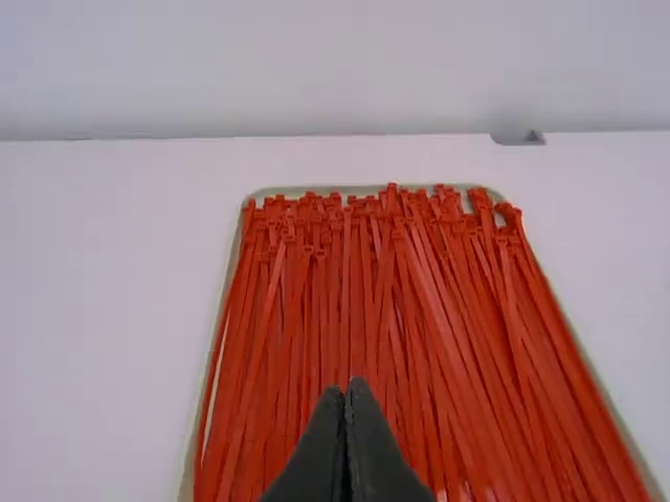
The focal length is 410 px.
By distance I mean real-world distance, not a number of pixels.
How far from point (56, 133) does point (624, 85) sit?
2.404 feet

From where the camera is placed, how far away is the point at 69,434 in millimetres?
245

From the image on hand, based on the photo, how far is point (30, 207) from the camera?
0.403 meters

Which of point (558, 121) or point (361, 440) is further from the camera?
point (558, 121)

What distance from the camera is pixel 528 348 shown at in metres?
0.282

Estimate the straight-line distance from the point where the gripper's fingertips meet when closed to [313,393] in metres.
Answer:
0.171

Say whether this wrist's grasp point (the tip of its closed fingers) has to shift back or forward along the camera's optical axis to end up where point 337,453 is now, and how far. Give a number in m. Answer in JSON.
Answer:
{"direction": "back", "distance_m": 0.031}

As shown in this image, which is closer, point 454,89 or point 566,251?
point 566,251

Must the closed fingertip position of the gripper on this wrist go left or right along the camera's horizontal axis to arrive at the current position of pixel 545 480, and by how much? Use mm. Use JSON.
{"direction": "right", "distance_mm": 111}

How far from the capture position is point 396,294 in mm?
314

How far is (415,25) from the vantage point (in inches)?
18.20

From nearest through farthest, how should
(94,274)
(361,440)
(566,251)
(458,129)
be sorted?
(361,440) < (94,274) < (566,251) < (458,129)

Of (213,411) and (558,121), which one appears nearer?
(213,411)

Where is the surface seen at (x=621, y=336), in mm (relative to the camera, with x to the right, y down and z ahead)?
(209, 61, 305)

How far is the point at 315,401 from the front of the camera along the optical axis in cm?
25.3

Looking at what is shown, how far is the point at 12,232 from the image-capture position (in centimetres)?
37.6

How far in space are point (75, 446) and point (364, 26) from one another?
47.0 centimetres

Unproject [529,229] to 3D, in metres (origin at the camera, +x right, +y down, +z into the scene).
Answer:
(0.178, -0.025, 0.392)

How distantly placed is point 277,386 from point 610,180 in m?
0.427

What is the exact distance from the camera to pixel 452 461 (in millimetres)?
227

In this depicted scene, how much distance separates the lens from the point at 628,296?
333mm

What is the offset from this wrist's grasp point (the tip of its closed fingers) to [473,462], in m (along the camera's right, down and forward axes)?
(0.072, 0.082, 0.133)

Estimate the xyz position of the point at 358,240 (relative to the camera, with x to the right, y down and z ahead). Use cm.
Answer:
(1.2, -1.3, 35.1)

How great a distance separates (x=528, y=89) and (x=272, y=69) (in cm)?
32.3

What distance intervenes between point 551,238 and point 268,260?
262 millimetres

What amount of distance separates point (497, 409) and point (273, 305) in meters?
0.168

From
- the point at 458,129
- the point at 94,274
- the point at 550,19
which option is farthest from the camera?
the point at 458,129
